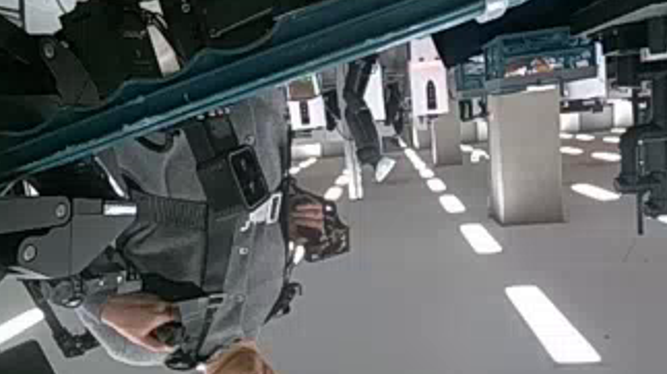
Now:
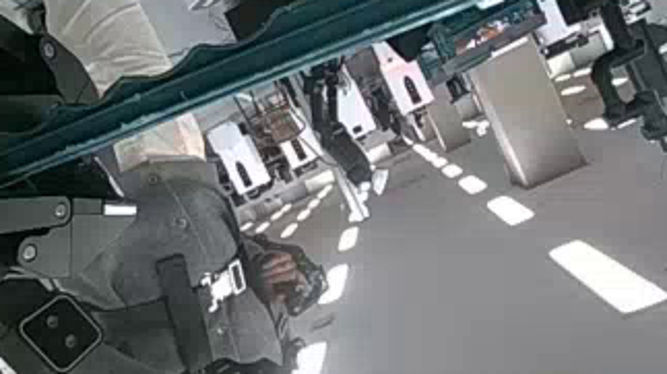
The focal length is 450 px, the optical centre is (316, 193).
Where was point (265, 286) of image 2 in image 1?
[291, 225]
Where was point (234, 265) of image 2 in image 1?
[275, 196]
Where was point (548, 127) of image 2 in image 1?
[543, 175]
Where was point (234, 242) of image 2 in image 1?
[280, 173]
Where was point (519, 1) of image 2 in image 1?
[579, 47]
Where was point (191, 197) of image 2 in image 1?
[263, 116]
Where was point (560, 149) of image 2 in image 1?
[545, 200]
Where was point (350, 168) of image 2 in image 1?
[362, 146]
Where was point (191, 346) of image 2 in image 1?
[213, 253]
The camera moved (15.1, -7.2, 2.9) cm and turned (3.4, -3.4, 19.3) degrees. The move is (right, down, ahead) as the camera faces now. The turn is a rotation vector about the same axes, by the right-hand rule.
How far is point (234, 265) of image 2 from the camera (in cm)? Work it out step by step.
In image 1: (275, 196)
Lens distortion: small
Without the rotation = (275, 196) rotated by (-3.4, 3.4, -19.3) degrees = (309, 231)
Shift in x = 309 - 234 = 75 px
Pixels from centre = 309 - 316 = -7 px
Depth = (focal length × move right - pixels from centre × move ahead) / shift = (450 × 15.1 - (-7) × 2.9) / 75 = (6795 - (-20.3)) / 75 = 6815.3 / 75 = 90.9 cm
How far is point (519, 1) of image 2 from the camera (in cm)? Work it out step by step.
In image 1: (579, 47)
Lens distortion: small
Without the rotation = (579, 47) rotated by (-3.4, 3.4, -19.3) degrees = (549, -12)
Shift in x = 549 - 519 = 30 px
Pixels from centre = 549 - 316 = 233 px
Depth = (focal length × move right - pixels from centre × move ahead) / shift = (450 × 15.1 - 233 × 2.9) / 30 = (6795 - 675.7) / 30 = 6119.3 / 30 = 204.0 cm
